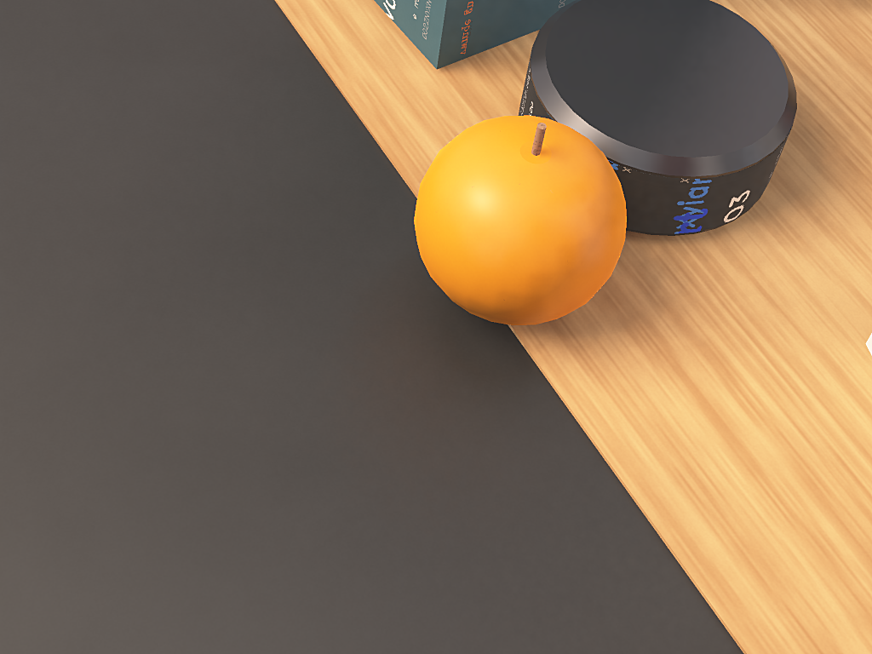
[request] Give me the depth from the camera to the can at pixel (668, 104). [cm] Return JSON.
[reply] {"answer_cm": 45.1}
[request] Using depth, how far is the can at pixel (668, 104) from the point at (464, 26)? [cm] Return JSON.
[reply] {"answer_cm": 8.0}
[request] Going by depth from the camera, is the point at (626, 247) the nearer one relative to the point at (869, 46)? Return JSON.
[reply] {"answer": true}
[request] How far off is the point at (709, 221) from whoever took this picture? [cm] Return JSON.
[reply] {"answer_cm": 45.9}
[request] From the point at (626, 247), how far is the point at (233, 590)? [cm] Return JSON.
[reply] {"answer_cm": 16.7}
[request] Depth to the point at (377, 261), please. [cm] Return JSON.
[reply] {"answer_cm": 44.8}
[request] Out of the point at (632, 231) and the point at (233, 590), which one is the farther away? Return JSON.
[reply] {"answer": "point at (632, 231)"}
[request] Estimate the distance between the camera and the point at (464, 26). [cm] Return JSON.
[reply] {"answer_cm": 49.1}
